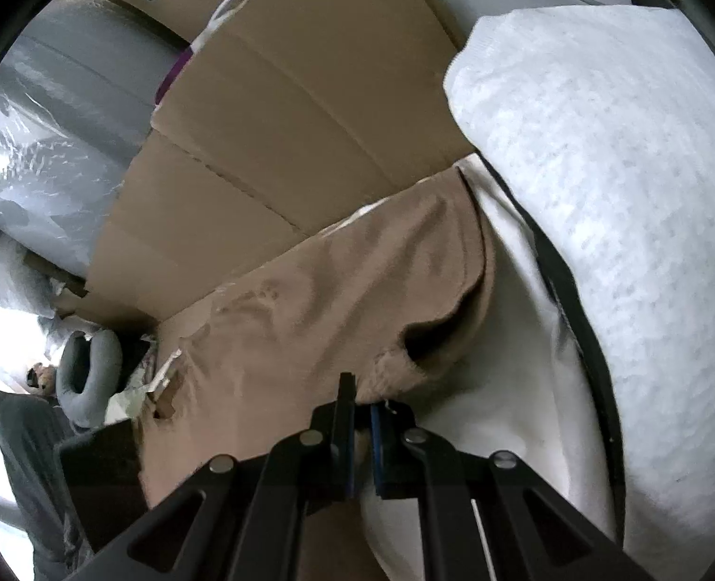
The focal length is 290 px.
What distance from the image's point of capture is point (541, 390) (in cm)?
12.3

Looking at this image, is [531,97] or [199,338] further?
[199,338]

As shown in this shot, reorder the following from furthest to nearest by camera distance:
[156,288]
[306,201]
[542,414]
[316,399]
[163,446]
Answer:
[156,288]
[163,446]
[306,201]
[316,399]
[542,414]

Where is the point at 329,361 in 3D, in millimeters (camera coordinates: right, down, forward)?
(-21, 52, 209)

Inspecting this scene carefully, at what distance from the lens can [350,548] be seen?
135 mm

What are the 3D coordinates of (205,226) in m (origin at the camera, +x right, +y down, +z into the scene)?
(-0.178, -0.077, 0.303)

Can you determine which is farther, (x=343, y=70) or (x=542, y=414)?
(x=343, y=70)

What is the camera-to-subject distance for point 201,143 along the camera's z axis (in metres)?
0.21

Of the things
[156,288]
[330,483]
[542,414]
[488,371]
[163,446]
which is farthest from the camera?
[156,288]

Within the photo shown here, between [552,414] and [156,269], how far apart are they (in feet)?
1.68

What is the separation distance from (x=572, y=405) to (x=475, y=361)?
0.06m

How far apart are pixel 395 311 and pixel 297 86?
0.18 m

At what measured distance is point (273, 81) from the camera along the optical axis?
0.16m

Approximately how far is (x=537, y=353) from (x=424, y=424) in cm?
7.6

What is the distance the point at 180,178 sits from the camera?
240mm

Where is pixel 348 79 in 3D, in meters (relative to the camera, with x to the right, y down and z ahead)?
(-0.007, -0.148, 0.165)

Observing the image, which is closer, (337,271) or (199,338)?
(337,271)

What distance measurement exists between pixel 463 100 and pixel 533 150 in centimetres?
6.0

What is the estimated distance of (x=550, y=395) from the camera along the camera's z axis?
118 millimetres

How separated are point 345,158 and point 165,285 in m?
0.39

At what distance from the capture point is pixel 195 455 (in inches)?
10.71

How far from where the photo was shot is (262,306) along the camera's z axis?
286 millimetres

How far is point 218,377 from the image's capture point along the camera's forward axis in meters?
0.29
